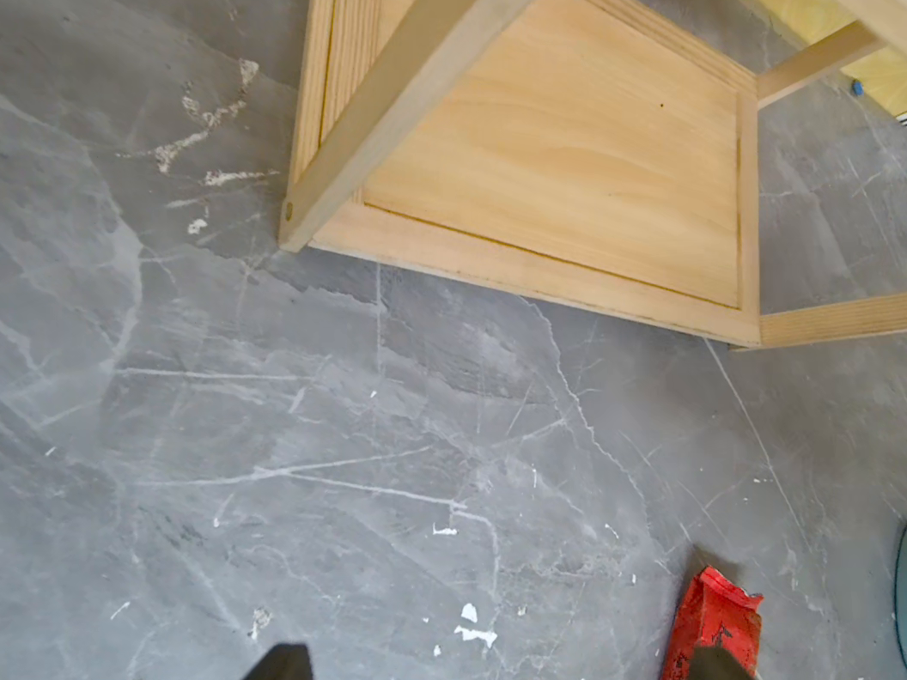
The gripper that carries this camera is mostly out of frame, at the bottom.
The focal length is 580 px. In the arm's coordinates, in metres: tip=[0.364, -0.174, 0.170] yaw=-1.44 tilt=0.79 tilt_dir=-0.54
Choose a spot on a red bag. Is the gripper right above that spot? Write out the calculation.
Red bag: pixel (716, 620)
Going straight down, the gripper lands at: (273, 531)
Error right in the picture ~ 0.243 m
Error up in the picture ~ -0.066 m
Picture right, in the arm's axes = (cos(yaw), sin(yaw)) = (cos(-1.44), sin(-1.44)) = (0.130, -0.991)
Picture up, in the arm's axes = (-sin(yaw), cos(yaw)) = (0.991, 0.130)
Move = error right * picture right + error up * picture up = 0.243 * (0.130, -0.991) + (-0.066) * (0.991, 0.130) = (-0.034, -0.249) m
Goal = tip + move = (0.364, -0.174) + (-0.034, -0.249) = (0.330, -0.423) m
Distance to move = sqrt((-0.034)**2 + (-0.249)**2) = 0.251 m
Lined up (within 0.02 m)? 0.251 >= 0.02, so no
